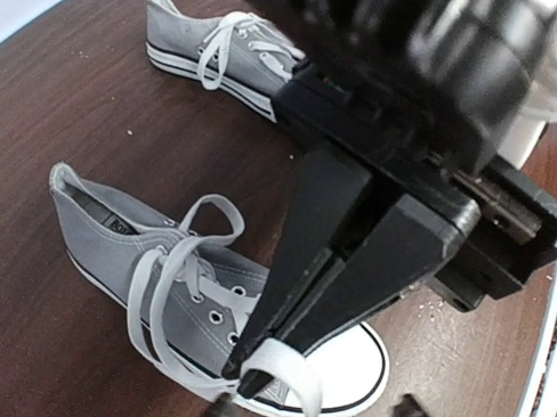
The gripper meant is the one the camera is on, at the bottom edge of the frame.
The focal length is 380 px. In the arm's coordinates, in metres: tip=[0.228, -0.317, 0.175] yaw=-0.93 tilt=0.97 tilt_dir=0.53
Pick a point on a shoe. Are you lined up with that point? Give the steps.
Shoe: at (235, 54)
Spot straight below the gripper: (312, 413)
Gap right in the image ≈ -0.057 m
Gap up in the image ≈ 0.285 m
Image right, in the arm's axes = (cos(yaw), sin(yaw)) = (cos(-0.93), sin(-0.93)) = (0.598, -0.802)
Image up, in the arm's axes = (-sin(yaw), cos(yaw)) = (0.802, 0.598)
Move = gap right * image right + gap up * image up = -0.057 * (0.598, -0.802) + 0.285 * (0.802, 0.598) = (0.194, 0.216) m
Goal = tip + move = (0.228, -0.317) + (0.194, 0.216) = (0.422, -0.101) m
Distance to move = sqrt(0.194^2 + 0.216^2) = 0.290 m
Lined up (within 0.02 m)? 0.290 >= 0.02, so no
